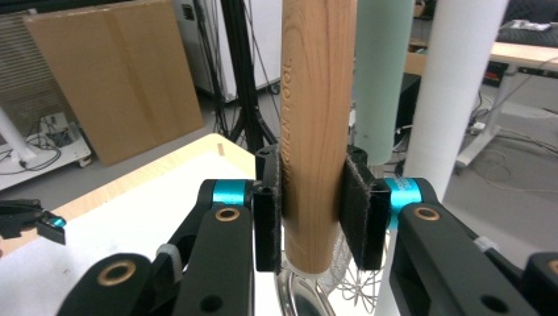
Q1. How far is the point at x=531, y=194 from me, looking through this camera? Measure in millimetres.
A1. 1352 mm.

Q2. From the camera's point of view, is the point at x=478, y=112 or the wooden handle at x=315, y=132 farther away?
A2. I'd go with the point at x=478, y=112.

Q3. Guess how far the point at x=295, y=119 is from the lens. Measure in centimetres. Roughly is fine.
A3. 9 cm, roughly.

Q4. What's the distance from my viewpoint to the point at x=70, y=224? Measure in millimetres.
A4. The point at x=70, y=224 sits about 570 mm away.

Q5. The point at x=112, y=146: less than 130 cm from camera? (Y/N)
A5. N

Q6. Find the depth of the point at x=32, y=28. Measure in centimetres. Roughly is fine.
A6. The point at x=32, y=28 sits about 138 cm away.

